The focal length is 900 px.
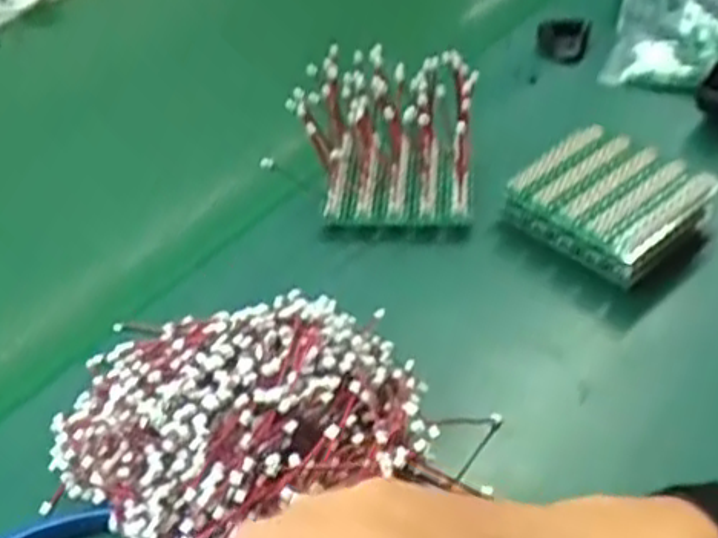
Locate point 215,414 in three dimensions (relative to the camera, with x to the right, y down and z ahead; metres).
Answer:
(-0.057, 0.058, 0.363)

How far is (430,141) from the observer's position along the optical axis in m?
0.52

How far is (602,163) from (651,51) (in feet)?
0.55

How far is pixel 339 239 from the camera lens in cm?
53.4

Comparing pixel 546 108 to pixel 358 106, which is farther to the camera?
pixel 546 108

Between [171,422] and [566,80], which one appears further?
[566,80]

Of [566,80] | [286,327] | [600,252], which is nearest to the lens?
[286,327]

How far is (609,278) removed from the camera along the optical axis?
466 millimetres

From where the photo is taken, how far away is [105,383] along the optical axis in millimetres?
409

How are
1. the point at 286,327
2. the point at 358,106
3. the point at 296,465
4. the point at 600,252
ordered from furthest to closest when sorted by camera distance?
the point at 358,106 → the point at 600,252 → the point at 286,327 → the point at 296,465

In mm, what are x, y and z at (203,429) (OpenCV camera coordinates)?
(-61, 63, 356)

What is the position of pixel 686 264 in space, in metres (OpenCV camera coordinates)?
(0.180, -0.003, 0.494)

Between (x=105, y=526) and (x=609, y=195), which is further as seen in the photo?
(x=609, y=195)

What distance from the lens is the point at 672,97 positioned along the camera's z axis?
652mm

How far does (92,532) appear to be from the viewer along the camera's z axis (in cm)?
37.8

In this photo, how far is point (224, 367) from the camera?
1.226 ft

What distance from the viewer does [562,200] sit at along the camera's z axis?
48.3 centimetres

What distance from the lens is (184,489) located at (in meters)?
0.36

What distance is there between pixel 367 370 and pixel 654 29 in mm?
441

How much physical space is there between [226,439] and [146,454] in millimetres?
34
